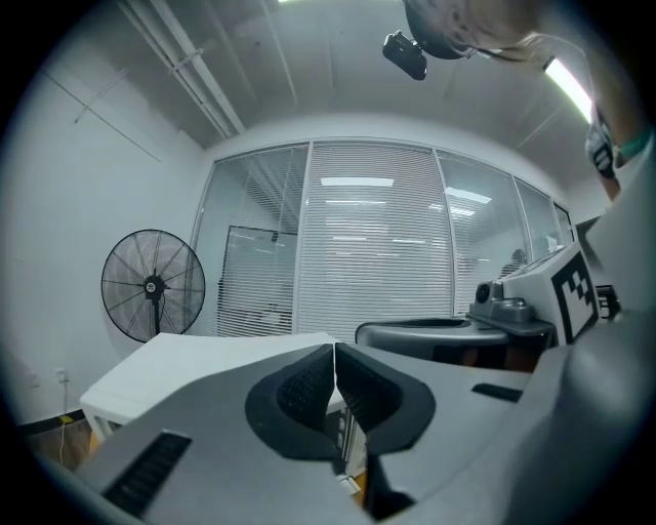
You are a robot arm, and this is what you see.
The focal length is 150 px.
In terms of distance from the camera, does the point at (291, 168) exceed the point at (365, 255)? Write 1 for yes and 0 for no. 1
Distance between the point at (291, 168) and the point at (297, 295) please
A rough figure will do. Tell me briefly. Roughly 970 mm in a straight line.
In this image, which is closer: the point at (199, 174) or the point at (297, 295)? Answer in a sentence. The point at (297, 295) is closer to the camera.
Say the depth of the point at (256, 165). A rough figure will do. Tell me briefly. Around 1127 mm.
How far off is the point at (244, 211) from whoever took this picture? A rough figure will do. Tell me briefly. About 1085 mm.
